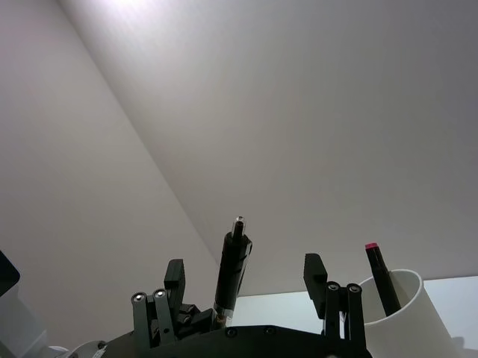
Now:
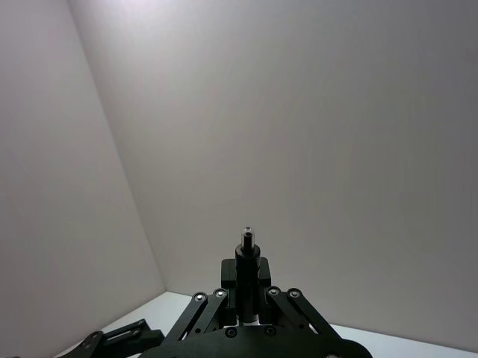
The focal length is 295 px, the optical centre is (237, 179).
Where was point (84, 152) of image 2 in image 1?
[130, 178]
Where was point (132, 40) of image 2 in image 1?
[147, 60]
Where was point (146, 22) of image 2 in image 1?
[154, 38]
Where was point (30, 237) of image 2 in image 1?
[100, 266]
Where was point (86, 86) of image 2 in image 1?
[118, 118]
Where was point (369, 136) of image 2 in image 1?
[404, 58]
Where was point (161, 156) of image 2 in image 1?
[200, 161]
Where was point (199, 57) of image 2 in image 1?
[210, 49]
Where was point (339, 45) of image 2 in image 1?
out of view
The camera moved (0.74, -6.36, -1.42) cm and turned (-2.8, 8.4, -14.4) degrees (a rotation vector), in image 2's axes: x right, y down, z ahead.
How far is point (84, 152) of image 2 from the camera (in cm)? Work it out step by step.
In image 1: (130, 178)
Lens distortion: small
Without the rotation = (130, 178) rotated by (2.8, -8.4, 14.4) degrees = (84, 129)
Shift in y = 129 - 152 = -23 px
Pixels from centre = 129 - 179 = -50 px
Depth = (focal length * move down - pixels from centre * move ahead) / shift = (295 * (-6.36) - (-50) * (-1.42)) / (-23) = (-1876.2 - 71) / (-23) = -1947.2 / (-23) = 84.7 cm
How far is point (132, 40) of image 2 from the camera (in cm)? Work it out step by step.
In image 1: (147, 60)
Lens distortion: small
Without the rotation = (147, 60) rotated by (2.8, -8.4, 14.4) degrees = (133, 11)
Shift in y = 11 - 40 = -29 px
Pixels from centre = 11 - 179 = -168 px
Depth = (focal length * move down - pixels from centre * move ahead) / shift = (295 * (-6.36) - (-168) * (-1.42)) / (-29) = (-1876.2 - 238.56) / (-29) = -2114.76 / (-29) = 72.9 cm
